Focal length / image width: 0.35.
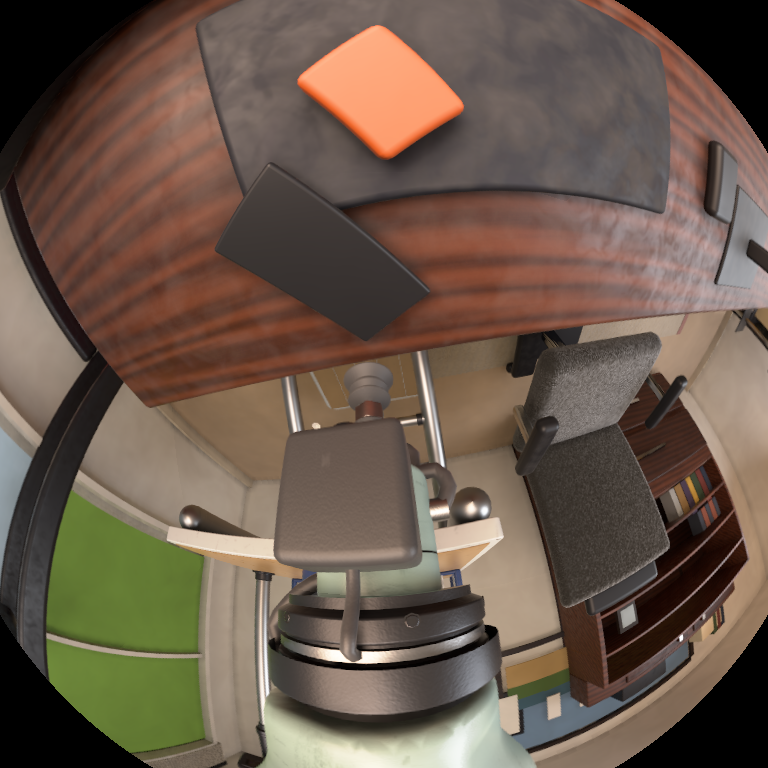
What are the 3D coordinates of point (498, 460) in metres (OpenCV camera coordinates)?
(0.937, 0.626, 2.016)

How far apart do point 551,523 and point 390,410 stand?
1090mm

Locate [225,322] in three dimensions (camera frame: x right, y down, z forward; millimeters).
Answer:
(-195, -76, 287)

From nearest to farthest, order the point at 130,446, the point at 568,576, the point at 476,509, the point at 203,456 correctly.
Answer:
the point at 476,509 < the point at 568,576 < the point at 130,446 < the point at 203,456

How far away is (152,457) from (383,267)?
1900mm

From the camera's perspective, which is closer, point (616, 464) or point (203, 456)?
point (616, 464)

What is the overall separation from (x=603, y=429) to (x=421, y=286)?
1.19 meters

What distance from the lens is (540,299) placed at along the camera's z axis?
29.2cm

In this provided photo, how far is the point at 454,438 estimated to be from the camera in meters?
1.91

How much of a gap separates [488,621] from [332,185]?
6.996 feet

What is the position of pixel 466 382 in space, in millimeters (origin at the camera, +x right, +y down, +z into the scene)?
(468, -9, 1485)

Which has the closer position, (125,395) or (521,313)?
(521,313)

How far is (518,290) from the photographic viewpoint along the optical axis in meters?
0.28

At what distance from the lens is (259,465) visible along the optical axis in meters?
2.06

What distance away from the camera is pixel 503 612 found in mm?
1212

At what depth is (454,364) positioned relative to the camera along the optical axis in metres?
1.37

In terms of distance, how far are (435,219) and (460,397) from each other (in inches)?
56.42

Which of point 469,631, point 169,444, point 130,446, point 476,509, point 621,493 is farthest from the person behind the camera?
point 169,444

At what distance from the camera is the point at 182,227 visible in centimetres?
19.4

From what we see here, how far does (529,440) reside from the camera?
2.205 feet

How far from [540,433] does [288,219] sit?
69.3 centimetres

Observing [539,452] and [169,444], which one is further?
[169,444]

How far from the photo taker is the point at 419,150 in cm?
16.0
